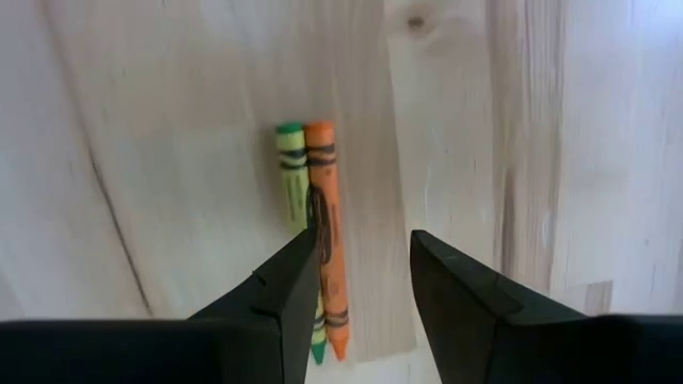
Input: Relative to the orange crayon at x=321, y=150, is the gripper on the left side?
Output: No.
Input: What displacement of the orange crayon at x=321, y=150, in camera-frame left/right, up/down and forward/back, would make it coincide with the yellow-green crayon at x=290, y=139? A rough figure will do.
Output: Left: 1 cm, then up: 0 cm, then back: 0 cm.
